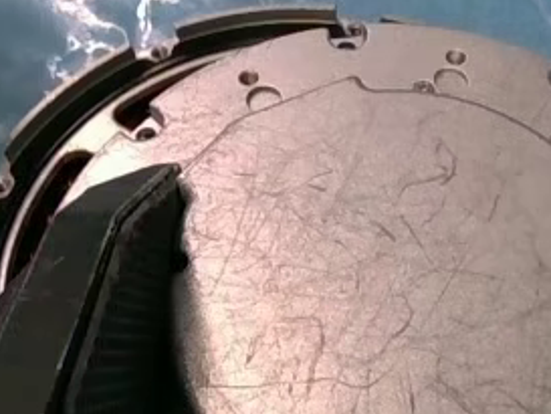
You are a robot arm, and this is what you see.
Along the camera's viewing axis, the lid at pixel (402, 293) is 8.9 cm out.
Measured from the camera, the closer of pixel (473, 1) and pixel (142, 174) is pixel (142, 174).
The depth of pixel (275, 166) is 10.0 cm.
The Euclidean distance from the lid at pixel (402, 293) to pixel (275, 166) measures 2.3 cm.
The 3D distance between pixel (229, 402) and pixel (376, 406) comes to 1.5 cm.
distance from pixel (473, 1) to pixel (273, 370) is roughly 11.5 cm
